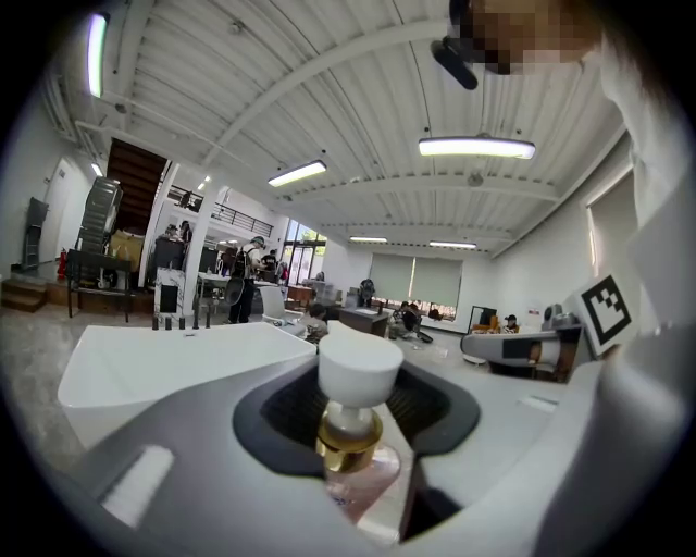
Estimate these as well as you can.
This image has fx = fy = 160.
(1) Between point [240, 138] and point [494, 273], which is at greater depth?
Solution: point [494, 273]
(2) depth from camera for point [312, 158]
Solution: about 2.13 m
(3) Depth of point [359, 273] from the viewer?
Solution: about 6.07 m
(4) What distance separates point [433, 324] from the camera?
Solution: about 5.21 m
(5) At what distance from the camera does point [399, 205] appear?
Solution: about 3.14 m
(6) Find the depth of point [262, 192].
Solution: about 3.27 m
